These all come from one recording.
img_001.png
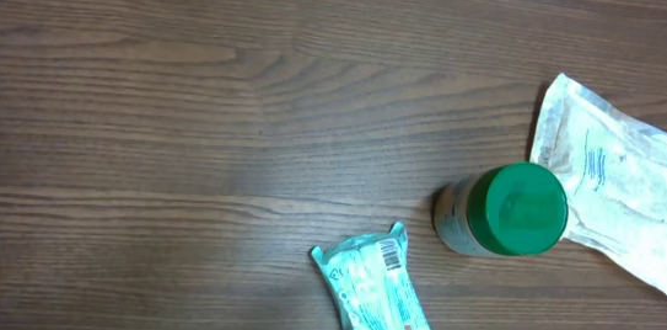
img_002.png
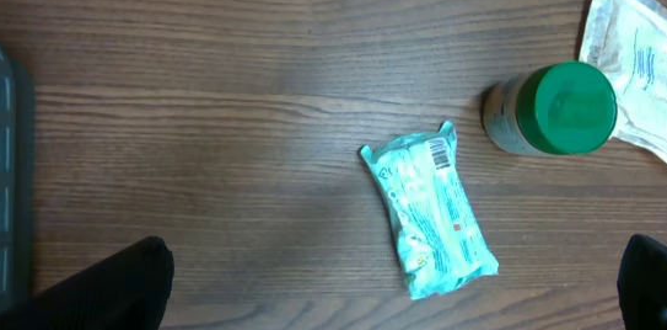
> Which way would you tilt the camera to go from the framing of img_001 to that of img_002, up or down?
down
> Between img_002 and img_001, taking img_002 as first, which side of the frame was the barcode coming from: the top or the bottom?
the top
